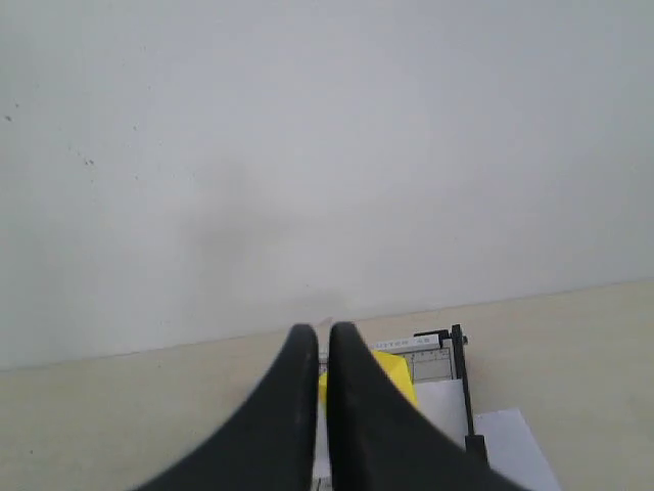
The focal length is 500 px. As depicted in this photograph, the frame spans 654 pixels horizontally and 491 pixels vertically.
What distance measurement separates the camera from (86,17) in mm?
671

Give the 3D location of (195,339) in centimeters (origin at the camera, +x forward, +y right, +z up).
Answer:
(82.6, -21.2, -18.8)

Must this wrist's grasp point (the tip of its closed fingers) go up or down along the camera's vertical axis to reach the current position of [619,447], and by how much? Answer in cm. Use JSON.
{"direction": "down", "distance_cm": 15.2}

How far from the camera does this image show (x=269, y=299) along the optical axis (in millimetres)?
766

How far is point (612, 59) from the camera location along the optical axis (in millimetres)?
551

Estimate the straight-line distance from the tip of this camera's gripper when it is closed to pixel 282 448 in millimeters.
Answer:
52

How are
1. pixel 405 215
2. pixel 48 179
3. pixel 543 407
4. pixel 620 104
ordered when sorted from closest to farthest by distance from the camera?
pixel 543 407, pixel 620 104, pixel 405 215, pixel 48 179

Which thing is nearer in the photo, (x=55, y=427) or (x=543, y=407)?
(x=543, y=407)

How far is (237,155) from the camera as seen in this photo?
69.3 centimetres

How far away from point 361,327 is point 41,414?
499 mm

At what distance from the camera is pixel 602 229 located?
24.35 inches

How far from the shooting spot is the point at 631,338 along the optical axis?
0.539 meters

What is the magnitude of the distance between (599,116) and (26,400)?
36.44 inches

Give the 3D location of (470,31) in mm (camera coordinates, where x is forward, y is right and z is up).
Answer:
(572, 164, 217)

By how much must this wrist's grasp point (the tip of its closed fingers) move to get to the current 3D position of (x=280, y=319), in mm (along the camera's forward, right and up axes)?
(655, -68, -115)

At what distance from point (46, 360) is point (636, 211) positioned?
0.969m

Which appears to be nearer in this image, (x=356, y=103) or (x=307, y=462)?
(x=307, y=462)

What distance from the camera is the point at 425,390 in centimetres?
49.8

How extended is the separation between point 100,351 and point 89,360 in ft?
0.116

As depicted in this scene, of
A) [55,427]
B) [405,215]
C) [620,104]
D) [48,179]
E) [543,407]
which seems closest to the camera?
[543,407]

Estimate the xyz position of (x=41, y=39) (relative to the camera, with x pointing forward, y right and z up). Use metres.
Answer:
(0.698, -0.390, 0.254)

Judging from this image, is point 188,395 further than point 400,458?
Yes

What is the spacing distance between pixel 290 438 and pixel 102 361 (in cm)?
91.6

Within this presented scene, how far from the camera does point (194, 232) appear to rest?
0.754 m

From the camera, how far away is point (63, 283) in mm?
847

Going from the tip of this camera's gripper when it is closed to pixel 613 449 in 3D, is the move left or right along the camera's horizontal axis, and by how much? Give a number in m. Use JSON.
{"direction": "right", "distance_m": 0.238}

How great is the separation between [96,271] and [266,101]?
0.412m
